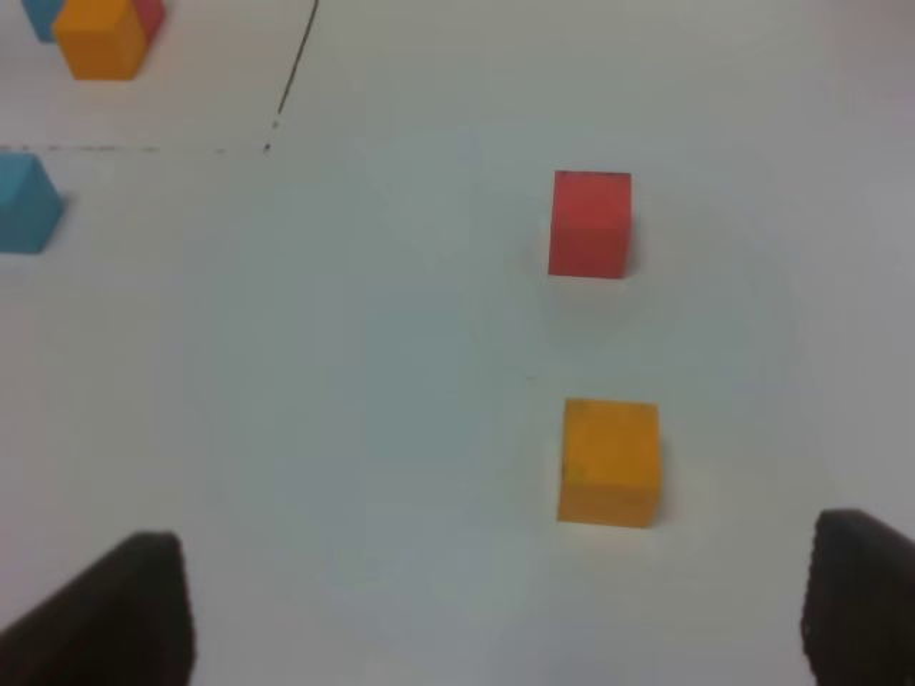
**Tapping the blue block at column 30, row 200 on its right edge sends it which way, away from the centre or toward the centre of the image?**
away from the centre

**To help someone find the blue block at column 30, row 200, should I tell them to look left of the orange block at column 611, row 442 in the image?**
yes

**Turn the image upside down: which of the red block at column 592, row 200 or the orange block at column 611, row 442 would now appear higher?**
the orange block

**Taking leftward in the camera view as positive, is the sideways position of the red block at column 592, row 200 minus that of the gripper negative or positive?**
negative

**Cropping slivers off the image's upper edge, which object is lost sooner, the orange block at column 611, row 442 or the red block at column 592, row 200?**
the red block

